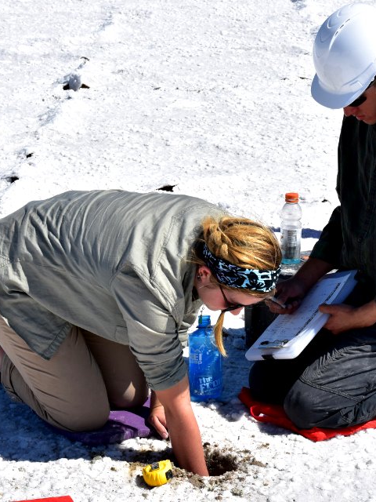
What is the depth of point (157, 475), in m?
2.822
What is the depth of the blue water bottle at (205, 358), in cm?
347.3
